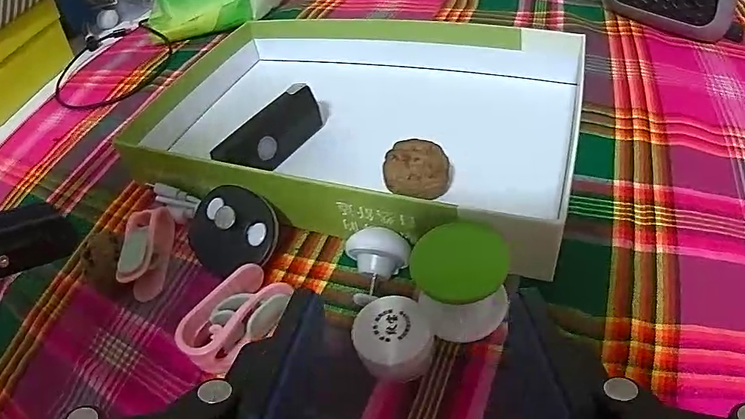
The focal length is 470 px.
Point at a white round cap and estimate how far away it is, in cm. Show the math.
Position in the image: (392, 336)
Edges: (351, 338), (434, 338)
Size in the image = 434 - 351 = 83 px
Actual size ~ 2.8 cm
Distance = focal length * actual size / size in the image = 470 * 2.8 / 83 = 15.9 cm
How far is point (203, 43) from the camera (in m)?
0.40
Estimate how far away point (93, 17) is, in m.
0.54
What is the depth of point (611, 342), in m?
0.15
